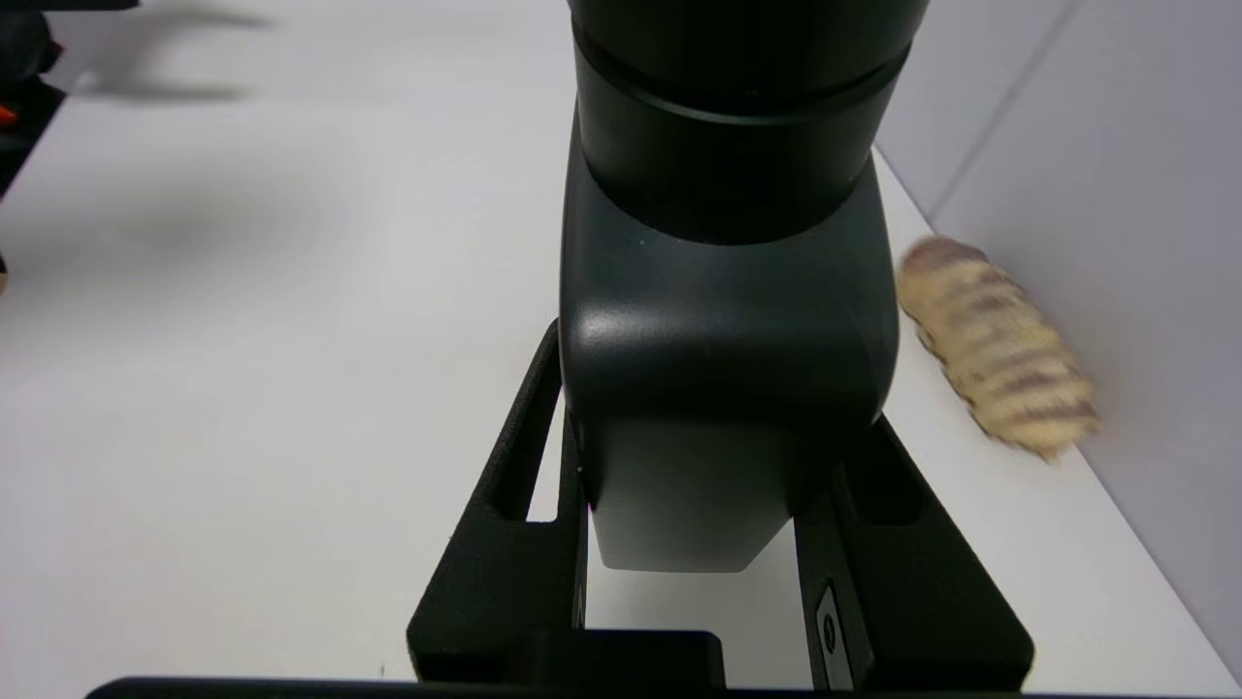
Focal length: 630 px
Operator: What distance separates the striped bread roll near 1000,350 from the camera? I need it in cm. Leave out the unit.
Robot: 37.5
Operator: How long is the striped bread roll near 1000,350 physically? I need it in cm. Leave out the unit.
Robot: 16.2
